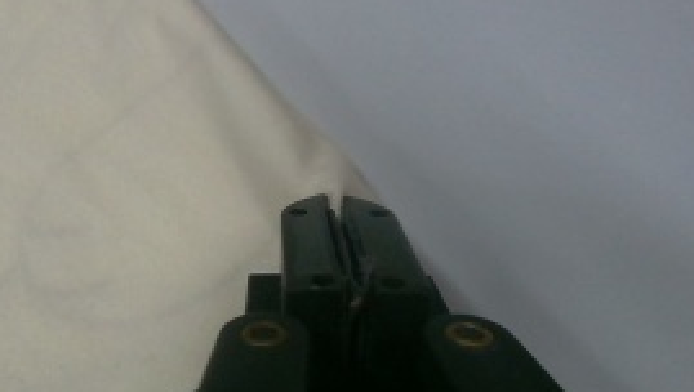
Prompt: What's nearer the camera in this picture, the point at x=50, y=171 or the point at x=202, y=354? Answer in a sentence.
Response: I'd say the point at x=202, y=354.

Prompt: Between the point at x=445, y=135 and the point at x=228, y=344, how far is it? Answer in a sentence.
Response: It's about 78 mm.

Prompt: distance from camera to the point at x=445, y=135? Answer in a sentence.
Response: That's 130 mm.

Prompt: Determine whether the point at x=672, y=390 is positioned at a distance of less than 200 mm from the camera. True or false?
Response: True.

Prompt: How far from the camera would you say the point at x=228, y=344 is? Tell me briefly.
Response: 69 mm from the camera.

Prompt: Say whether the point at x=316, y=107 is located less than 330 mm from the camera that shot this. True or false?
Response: True.

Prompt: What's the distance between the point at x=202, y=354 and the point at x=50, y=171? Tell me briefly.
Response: About 58 mm apart.

